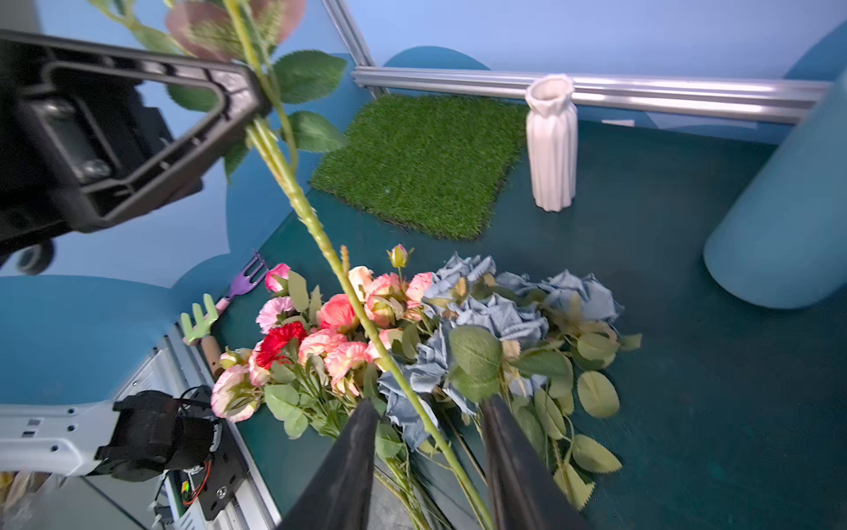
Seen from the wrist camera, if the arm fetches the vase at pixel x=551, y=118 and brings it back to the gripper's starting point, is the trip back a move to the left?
Yes.
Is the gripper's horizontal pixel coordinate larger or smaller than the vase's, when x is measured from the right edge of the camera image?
Larger.
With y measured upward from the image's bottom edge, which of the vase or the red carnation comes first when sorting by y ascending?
The red carnation.
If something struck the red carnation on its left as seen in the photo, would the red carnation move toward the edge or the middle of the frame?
The middle.
